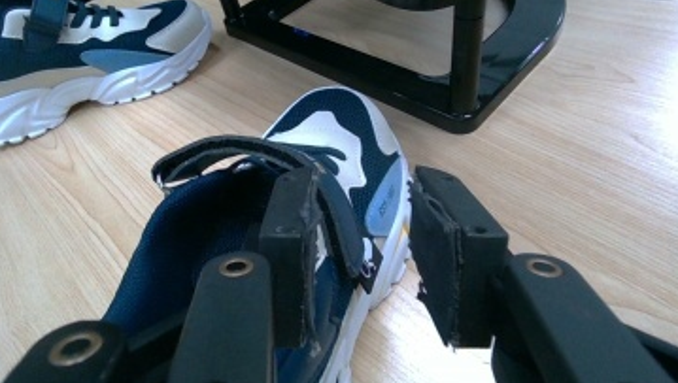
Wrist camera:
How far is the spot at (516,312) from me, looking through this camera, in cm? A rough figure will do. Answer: Looks like 7 centimetres.
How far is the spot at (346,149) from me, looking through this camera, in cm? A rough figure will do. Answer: Looks like 19 centimetres.
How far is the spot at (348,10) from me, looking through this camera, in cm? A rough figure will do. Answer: Looks like 38 centimetres.
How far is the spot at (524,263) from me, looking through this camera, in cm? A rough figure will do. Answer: Looks like 7 centimetres.
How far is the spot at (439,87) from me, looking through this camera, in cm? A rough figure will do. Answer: Looks like 27 centimetres.
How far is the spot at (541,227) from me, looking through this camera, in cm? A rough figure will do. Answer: Looks like 21 centimetres.
